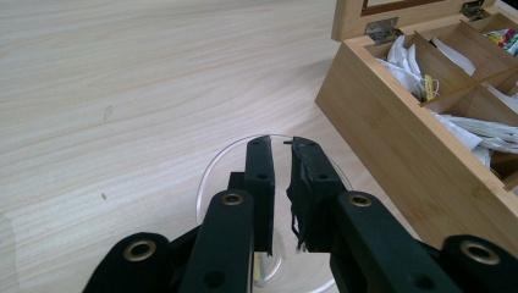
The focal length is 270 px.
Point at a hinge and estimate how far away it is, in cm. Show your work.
Location: (380, 29)
Endpoints: (380, 21), (385, 42)
Apparent span = sqrt((385 - 380)^2 + (42 - 21)^2) = 22 px
True span ≈ 1.8 cm
Depth = focal length * true span / apparent span = 270 * 1.8 / 22 = 22.1 cm
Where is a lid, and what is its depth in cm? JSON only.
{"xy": [357, 12], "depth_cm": 21.1}
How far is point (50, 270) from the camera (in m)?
0.165
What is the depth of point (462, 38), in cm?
26.6
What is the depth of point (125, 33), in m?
0.296
